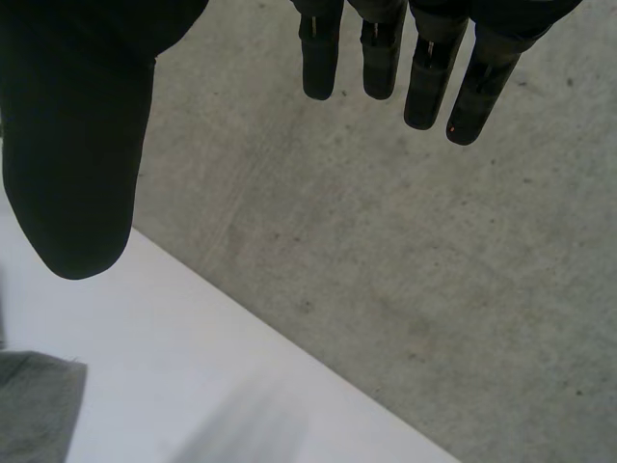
1. Under 100 centimetres from the camera, the spot at (539, 205)? Yes or no?
Yes
2. Can you estimate how far the spot at (544, 332) is from the spot at (270, 354)? Round it.
Approx. 44 centimetres
3. Does the spot at (544, 332) lie beyond 92 centimetres of the camera? Yes or no?
No
4. Which of these two is further from the camera: the spot at (259, 169), the spot at (500, 212)?
The spot at (259, 169)
5. The spot at (496, 295) from the spot at (500, 212), distance? Round it.
Approx. 13 centimetres
6. Camera distance of the spot at (441, 257)? Round it.
Approx. 63 centimetres
7. For this image, determine the depth of the spot at (270, 354). Round it.
Approx. 63 centimetres
8. What's the range from the camera to the spot at (496, 295)? Round it.
Approx. 61 centimetres
